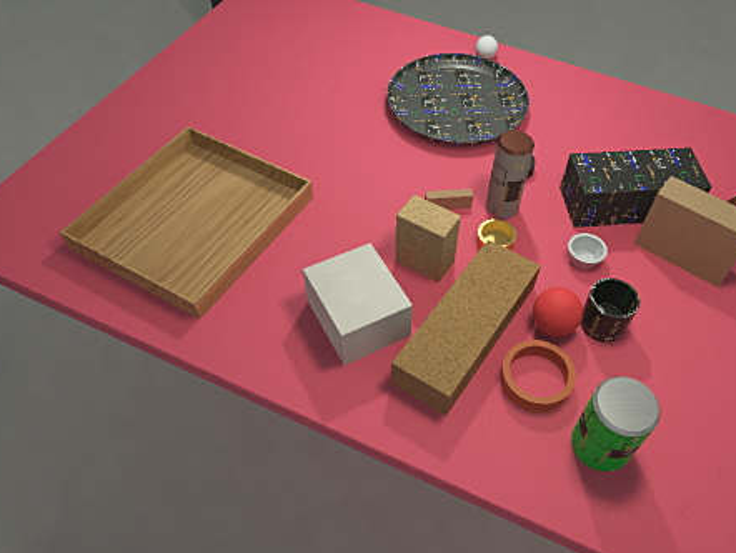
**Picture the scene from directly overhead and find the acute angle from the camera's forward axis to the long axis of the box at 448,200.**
86 degrees

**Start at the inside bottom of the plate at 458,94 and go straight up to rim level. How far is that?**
0.7 inches

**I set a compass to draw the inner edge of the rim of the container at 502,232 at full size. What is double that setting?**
1.9 inches

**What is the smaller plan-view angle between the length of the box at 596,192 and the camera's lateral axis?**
4 degrees

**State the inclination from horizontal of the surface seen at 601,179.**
0 degrees

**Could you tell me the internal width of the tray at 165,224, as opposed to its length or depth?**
9.2 inches

